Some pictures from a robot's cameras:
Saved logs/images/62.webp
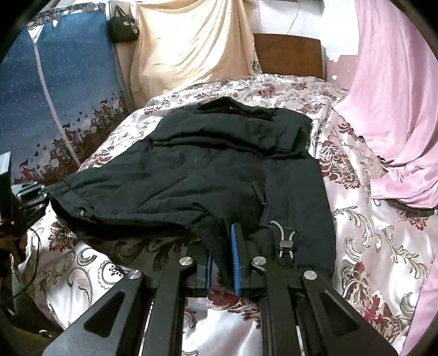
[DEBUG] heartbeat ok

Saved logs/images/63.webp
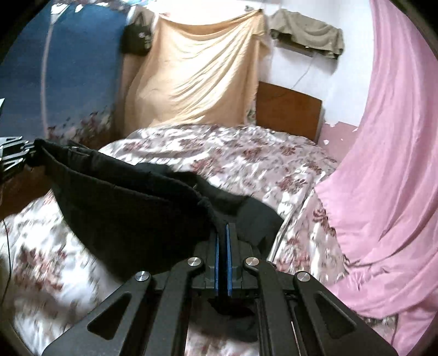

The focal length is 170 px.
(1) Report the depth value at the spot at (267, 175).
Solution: 773 millimetres.
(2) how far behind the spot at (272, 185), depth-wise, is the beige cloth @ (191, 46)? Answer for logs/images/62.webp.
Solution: 825 millimetres.
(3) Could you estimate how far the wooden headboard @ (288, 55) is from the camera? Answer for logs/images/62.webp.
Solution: 1190 millimetres.
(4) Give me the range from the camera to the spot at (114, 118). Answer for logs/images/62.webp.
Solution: 1062 millimetres.
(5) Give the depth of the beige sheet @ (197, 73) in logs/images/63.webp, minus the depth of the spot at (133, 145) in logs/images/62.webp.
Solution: 798 millimetres.
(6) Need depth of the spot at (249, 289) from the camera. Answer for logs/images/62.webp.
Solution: 63 millimetres.
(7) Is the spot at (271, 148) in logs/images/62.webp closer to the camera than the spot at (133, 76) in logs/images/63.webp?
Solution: Yes.
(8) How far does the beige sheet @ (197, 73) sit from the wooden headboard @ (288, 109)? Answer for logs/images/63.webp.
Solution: 937 millimetres.
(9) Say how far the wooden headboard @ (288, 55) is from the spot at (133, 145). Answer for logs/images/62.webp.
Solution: 1671 millimetres.
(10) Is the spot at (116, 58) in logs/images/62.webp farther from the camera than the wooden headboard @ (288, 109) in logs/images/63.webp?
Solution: No.
